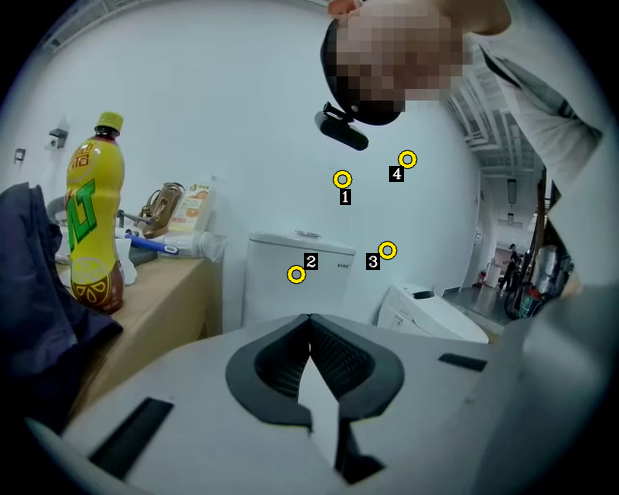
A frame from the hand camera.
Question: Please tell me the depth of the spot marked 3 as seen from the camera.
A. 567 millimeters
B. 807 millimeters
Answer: B.

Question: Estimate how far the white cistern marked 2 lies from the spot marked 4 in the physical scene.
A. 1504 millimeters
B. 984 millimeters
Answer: B.

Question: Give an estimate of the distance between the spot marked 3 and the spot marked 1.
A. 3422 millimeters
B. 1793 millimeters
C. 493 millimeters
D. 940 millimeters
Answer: C.

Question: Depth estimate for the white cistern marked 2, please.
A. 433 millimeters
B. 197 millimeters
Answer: A.

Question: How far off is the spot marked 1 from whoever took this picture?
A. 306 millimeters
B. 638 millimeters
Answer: B.

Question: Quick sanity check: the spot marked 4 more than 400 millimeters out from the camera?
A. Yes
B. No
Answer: A.

